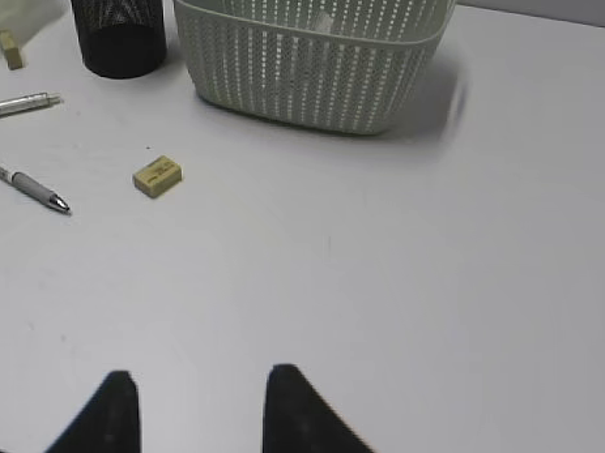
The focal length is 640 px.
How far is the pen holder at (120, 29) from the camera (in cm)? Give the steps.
Real size ~ 7.5 cm
Opposite edges: (77, 37), (165, 37)
Size in the image = 165 - 77 = 88 px
Depth = focal length * real size / size in the image = 640 * 7.5 / 88 = 54.5 cm
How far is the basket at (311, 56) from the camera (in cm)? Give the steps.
Real size ~ 18.2 cm
Opposite edges: (186, 65), (426, 65)
Size in the image = 426 - 186 = 240 px
Depth = focal length * real size / size in the image = 640 * 18.2 / 240 = 48.5 cm
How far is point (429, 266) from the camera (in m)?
0.424
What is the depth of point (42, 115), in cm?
53.6
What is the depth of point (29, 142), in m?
0.514
